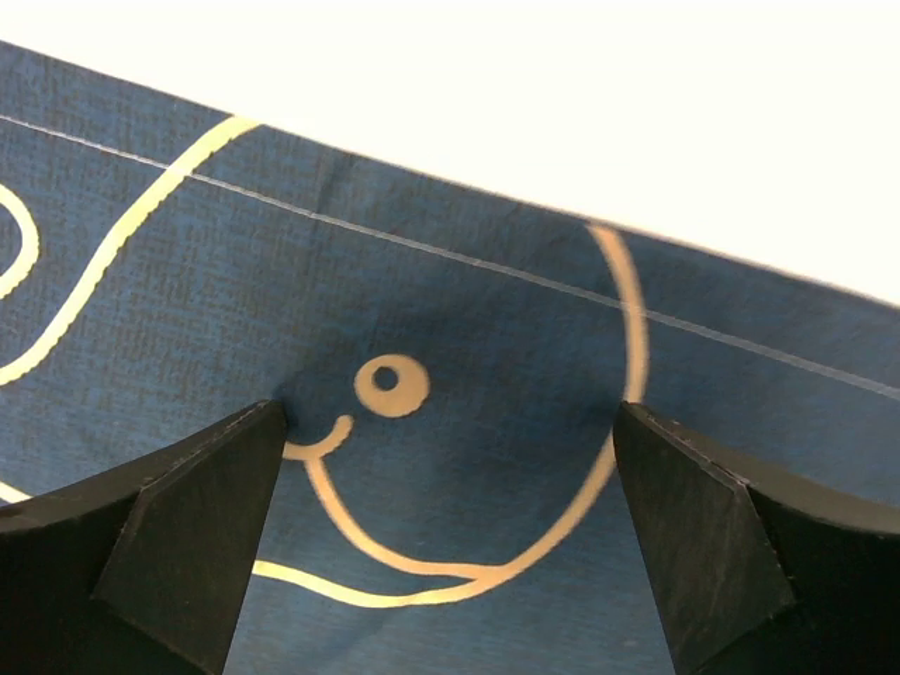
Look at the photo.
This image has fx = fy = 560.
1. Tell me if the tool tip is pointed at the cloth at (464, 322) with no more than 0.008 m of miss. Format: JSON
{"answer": false}
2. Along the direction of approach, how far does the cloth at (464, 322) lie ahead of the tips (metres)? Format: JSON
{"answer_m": 0.016}
